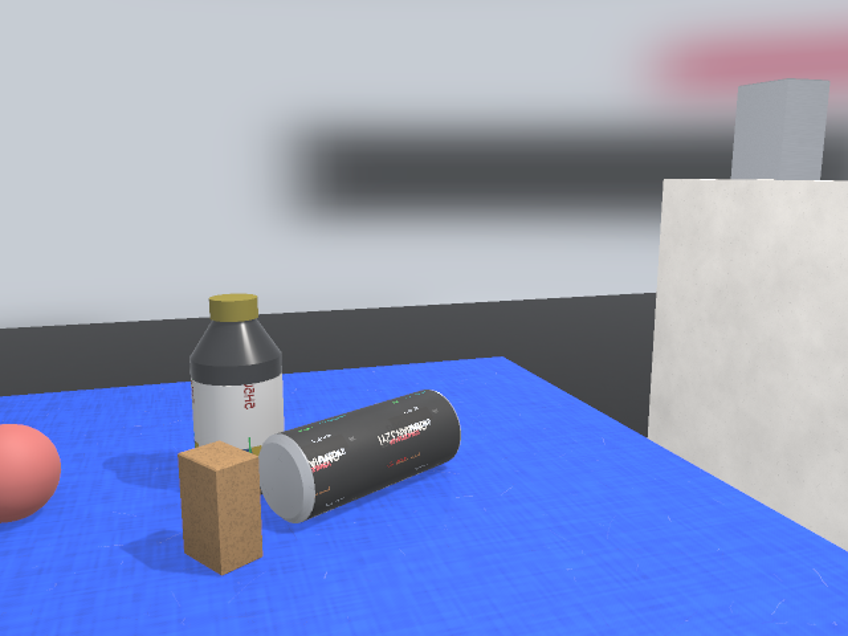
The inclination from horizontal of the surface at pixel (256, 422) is 90 deg.
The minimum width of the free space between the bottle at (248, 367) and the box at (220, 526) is 2.0 inches.
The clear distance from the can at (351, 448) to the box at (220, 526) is 1.2 inches.
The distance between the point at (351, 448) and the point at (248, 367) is 3.2 inches.
